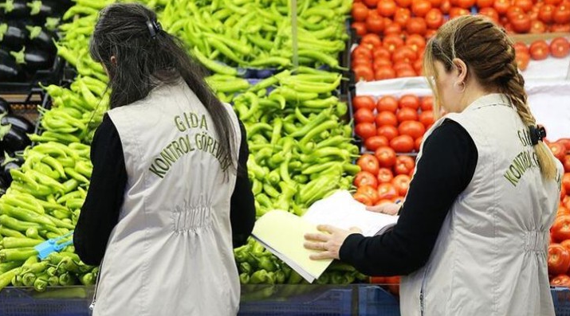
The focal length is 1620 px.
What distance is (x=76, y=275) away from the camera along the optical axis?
641 centimetres

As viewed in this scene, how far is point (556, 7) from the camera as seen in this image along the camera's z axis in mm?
11305

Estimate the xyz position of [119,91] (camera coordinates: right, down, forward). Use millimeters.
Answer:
(-513, -208, 5023)

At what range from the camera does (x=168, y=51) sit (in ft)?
16.8

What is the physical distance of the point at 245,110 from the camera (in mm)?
8789

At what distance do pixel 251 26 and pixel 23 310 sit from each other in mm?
4161

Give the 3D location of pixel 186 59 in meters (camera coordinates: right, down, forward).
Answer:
(-0.32, -0.32, 5.21)

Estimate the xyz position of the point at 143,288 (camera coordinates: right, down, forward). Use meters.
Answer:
(-0.44, 0.41, 5.07)

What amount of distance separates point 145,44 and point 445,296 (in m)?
1.21

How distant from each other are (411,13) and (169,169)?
6.88 m

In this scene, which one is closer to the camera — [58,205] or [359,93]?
[58,205]

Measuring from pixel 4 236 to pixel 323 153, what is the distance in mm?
1902

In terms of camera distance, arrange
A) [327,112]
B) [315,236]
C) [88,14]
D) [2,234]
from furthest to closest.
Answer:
[88,14], [327,112], [2,234], [315,236]

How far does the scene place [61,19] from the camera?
1091 centimetres

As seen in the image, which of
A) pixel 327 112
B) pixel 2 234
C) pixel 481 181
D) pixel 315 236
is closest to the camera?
pixel 481 181

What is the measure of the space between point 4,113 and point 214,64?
4.15ft

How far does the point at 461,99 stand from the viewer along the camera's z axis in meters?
4.96

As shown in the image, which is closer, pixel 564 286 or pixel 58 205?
pixel 564 286

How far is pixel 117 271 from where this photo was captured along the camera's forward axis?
509 cm

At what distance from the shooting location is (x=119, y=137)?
15.8 ft

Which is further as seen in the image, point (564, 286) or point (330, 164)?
point (330, 164)

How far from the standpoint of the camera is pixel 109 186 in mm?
4898

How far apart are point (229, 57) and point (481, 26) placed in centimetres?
514
